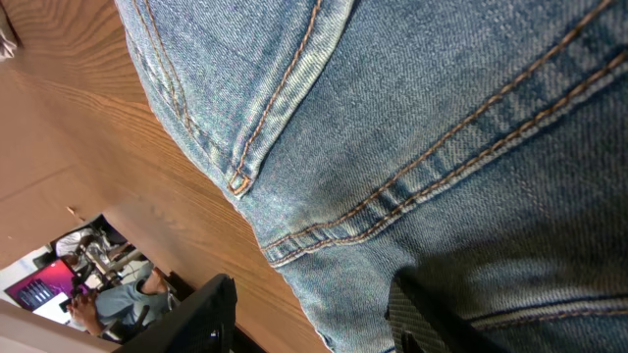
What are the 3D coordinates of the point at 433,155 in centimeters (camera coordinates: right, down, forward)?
(2.5, -0.4, 6.6)

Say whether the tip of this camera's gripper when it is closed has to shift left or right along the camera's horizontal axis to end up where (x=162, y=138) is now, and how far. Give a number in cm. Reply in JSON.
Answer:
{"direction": "left", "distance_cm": 13.5}

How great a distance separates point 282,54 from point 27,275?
3.822 m

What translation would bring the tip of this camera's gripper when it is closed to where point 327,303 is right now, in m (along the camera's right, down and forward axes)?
(0.006, 0.014, 0.026)

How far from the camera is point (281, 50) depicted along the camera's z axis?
0.076 m

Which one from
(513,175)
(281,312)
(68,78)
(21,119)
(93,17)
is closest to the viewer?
(513,175)

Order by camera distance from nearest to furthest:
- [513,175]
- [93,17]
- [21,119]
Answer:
1. [513,175]
2. [93,17]
3. [21,119]

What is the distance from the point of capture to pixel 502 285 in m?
0.070

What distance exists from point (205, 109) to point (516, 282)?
0.095m

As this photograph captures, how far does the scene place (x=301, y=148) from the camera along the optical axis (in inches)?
3.55

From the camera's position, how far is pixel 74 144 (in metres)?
0.602

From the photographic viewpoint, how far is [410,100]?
0.065 metres

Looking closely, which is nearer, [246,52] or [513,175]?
[513,175]

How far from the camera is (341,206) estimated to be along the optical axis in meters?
0.089

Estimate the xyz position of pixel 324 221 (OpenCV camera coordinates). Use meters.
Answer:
(0.004, 0.014, 0.097)

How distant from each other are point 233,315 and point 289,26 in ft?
0.277

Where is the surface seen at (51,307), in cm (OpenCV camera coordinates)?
(-230.9, 117.8, 280.5)

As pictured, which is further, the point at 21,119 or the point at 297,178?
the point at 21,119

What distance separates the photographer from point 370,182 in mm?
80

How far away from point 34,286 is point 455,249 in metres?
3.775

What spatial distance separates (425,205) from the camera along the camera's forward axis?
0.240 feet

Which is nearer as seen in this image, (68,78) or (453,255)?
(453,255)

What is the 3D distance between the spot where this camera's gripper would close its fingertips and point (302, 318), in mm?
221

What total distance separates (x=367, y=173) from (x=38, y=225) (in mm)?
996

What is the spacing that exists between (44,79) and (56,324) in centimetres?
36.0

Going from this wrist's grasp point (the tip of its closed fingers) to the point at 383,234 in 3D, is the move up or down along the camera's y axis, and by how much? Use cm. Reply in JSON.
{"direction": "up", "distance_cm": 1.9}

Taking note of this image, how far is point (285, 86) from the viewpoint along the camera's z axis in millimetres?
82
